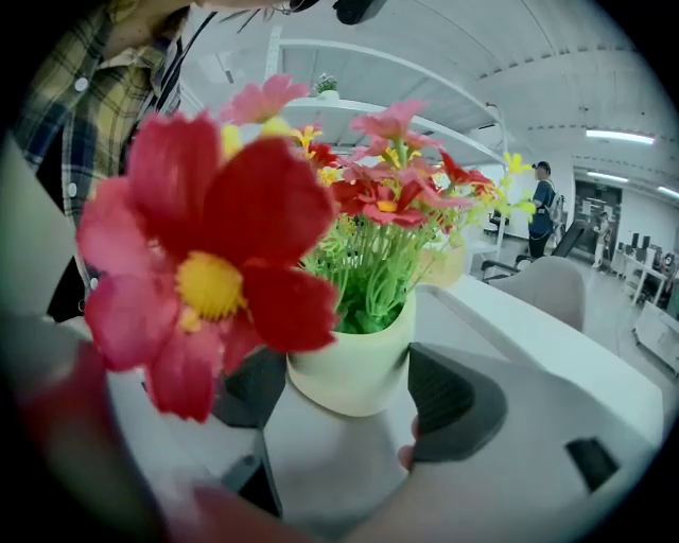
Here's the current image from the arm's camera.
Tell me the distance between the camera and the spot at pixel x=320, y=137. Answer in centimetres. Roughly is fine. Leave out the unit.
99
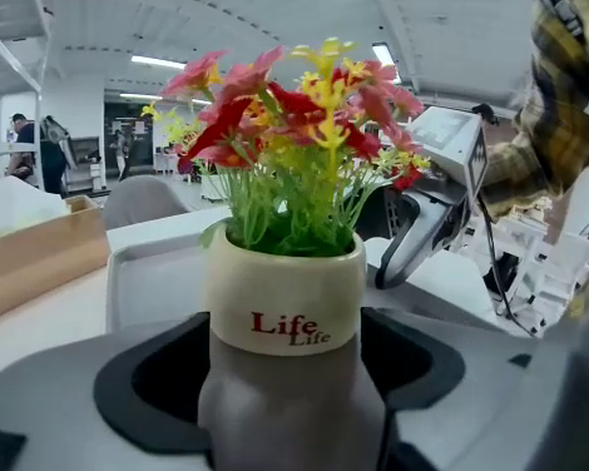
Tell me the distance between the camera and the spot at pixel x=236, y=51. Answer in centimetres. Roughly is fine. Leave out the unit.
261
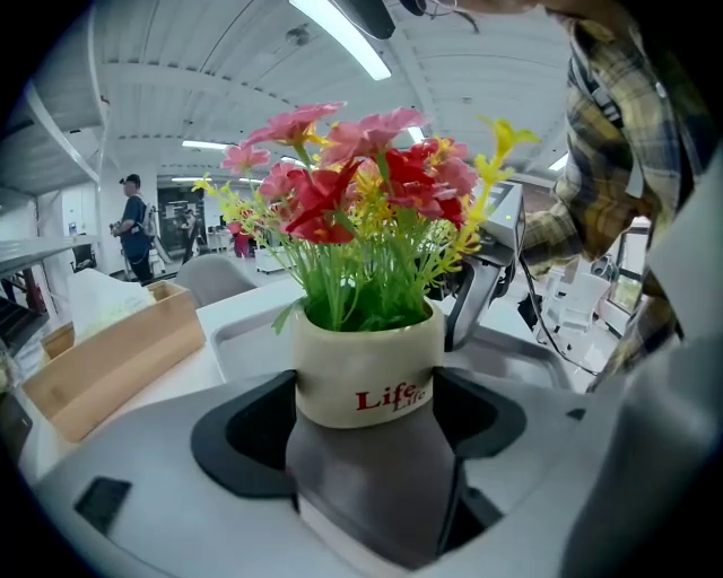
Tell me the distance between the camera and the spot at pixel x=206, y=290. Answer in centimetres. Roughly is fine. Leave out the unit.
62
